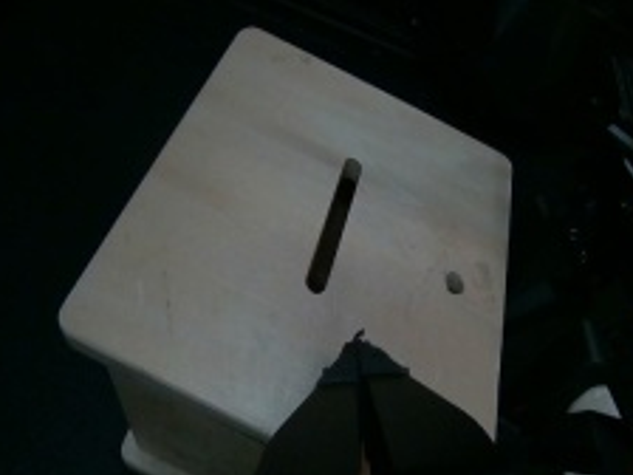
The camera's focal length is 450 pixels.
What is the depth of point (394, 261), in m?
0.178
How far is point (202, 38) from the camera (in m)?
0.373
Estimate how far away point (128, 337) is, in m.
0.141
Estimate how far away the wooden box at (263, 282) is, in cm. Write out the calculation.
True span ≈ 14.4 cm
Opposite edges: (126, 210), (496, 405)
Apparent span = sqrt((496 - 126)^2 + (405 - 210)^2) = 418 px
Distance = focal length * true span / apparent span = 450 * 14.4 / 418 = 15.5 cm
